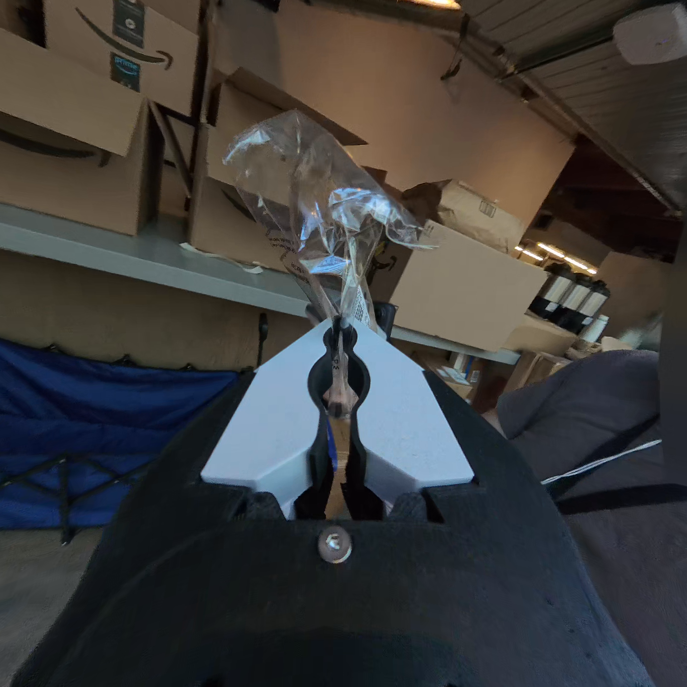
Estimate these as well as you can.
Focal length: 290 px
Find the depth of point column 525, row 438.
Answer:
~36.9 centimeters
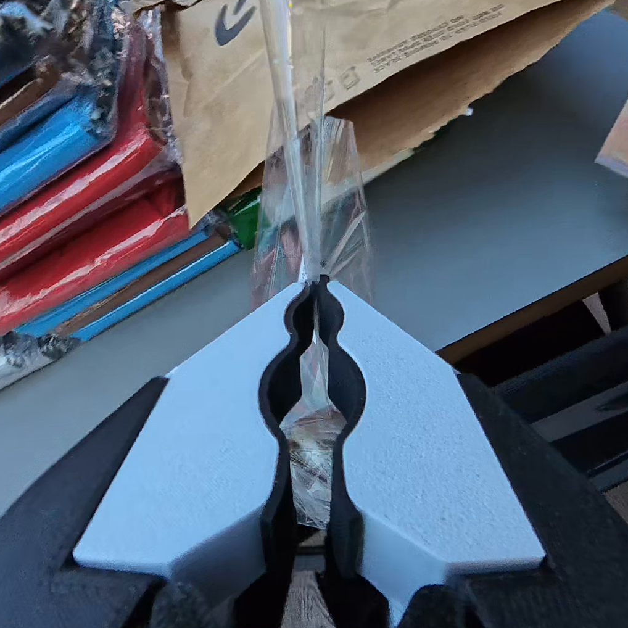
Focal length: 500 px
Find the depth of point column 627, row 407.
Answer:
~62.1 centimeters
